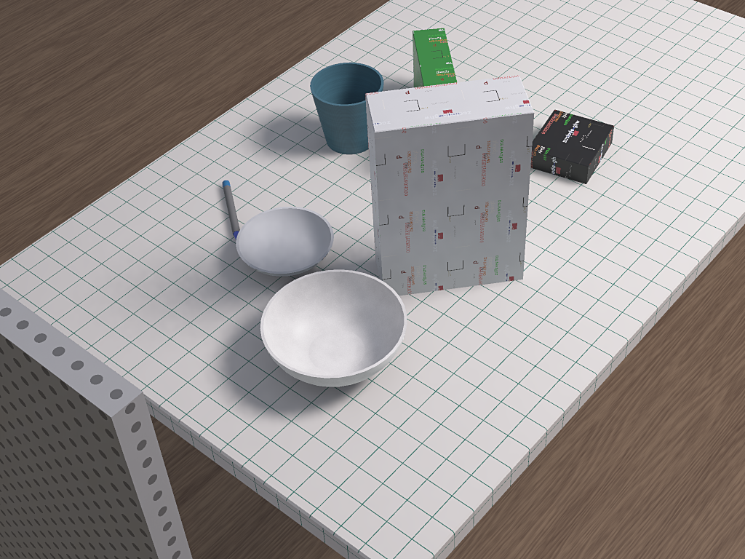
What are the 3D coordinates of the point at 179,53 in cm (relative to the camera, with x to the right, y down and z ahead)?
(-54.4, -63.6, 322.1)

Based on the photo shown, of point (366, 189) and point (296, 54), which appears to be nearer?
point (366, 189)

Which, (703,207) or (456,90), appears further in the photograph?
(703,207)

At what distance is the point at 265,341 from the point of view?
1120 millimetres

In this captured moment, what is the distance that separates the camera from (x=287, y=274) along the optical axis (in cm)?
122.1

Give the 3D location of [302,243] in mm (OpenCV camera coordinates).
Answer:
(-79, -40, 1281)

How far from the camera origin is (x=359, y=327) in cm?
118.6

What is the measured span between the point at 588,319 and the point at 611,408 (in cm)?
113.0

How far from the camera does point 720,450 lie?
7.169 ft

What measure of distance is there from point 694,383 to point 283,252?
4.247 ft

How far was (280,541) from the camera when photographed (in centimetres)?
208.7

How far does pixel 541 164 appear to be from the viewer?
1349 mm

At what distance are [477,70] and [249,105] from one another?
0.992 feet

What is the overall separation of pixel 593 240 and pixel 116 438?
0.813 meters

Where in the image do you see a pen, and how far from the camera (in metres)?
(230,208), 1.321 metres

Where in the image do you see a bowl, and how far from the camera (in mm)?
[284, 241], 1285 mm

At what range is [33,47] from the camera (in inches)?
128.97

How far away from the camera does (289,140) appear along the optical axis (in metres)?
1.419

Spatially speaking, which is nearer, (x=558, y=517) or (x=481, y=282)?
(x=481, y=282)
